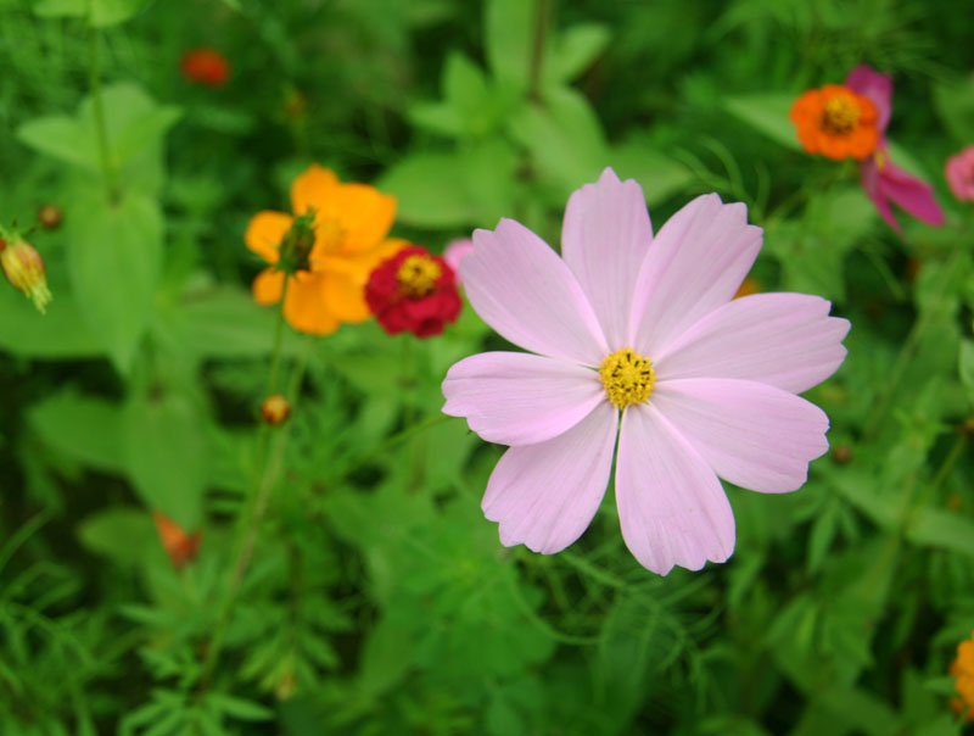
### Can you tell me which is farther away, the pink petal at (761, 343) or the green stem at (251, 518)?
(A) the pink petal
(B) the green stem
B

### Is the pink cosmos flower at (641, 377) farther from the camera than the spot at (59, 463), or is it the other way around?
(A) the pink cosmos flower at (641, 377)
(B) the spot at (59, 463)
B

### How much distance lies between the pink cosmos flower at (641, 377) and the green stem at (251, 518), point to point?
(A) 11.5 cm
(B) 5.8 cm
A

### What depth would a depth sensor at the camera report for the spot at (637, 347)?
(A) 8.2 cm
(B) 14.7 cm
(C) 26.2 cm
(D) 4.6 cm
C

